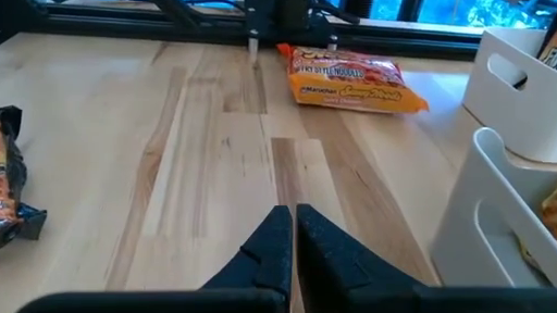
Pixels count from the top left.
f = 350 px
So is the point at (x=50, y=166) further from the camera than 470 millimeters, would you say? Nope
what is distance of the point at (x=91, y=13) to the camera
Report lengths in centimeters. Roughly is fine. 47 centimeters from the camera.
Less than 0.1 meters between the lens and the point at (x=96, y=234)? Nope
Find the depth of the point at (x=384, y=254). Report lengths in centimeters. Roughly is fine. Around 22 centimeters.
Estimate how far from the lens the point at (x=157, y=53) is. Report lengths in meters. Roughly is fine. 0.43 meters, roughly.
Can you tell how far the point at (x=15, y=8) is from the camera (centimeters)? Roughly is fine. I'd estimate 42 centimeters.
